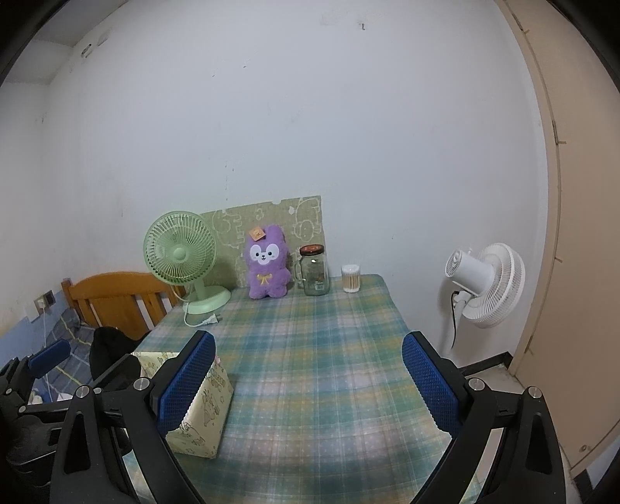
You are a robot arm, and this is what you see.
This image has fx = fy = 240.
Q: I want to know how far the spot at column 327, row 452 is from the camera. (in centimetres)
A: 25.9 cm
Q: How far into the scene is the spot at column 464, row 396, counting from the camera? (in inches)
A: 2.3 in
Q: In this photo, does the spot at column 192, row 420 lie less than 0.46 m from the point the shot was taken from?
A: yes
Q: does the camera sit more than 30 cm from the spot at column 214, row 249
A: yes
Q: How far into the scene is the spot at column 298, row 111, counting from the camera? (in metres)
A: 0.624 m
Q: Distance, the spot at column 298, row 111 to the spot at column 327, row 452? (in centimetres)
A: 82.5 cm
